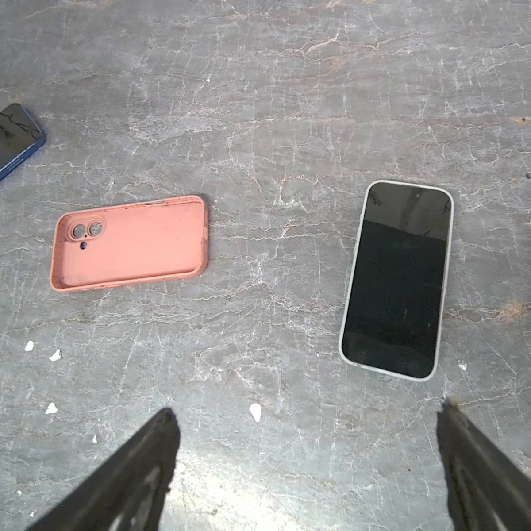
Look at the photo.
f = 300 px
(1) If grasping right here misses the white-rimmed phone, should the retry be further to the right or left in the camera view?
Solution: right
(2) Suppose a robot must pull the white-rimmed phone, not push it, so it ends up further off-centre in the image. Which side of the white-rimmed phone should the gripper hold, left or right?
Solution: right
